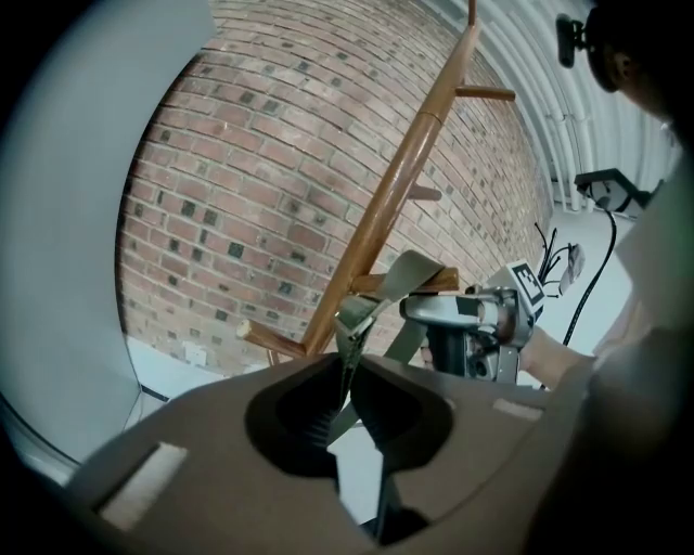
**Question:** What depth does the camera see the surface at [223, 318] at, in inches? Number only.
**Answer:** 18.5

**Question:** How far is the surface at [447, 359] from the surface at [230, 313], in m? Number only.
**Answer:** 0.589

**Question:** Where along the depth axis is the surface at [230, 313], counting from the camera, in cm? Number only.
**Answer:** 47.1

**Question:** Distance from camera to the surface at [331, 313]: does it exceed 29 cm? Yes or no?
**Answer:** no

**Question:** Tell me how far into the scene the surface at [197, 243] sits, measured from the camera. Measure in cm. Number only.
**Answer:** 37.2

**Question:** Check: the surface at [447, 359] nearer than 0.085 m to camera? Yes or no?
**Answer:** no

